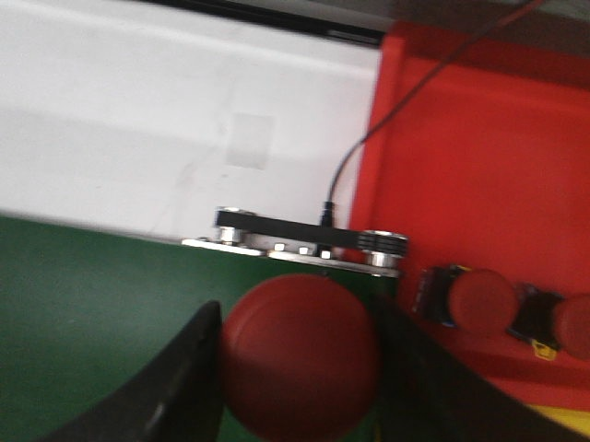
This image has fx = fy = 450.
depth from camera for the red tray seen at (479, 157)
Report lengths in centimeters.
34.5 cm

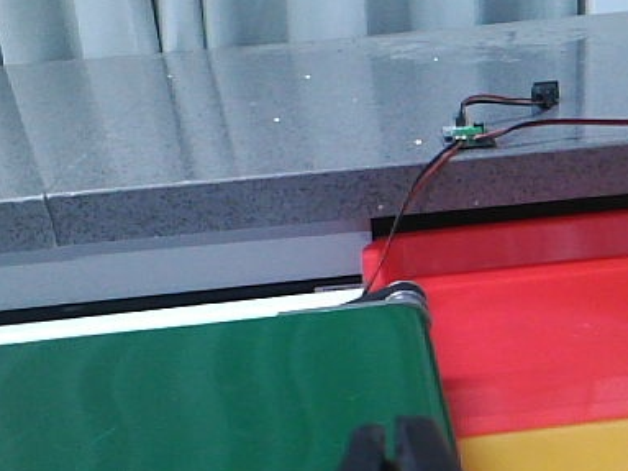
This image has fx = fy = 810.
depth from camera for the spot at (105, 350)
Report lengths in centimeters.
41.2 cm

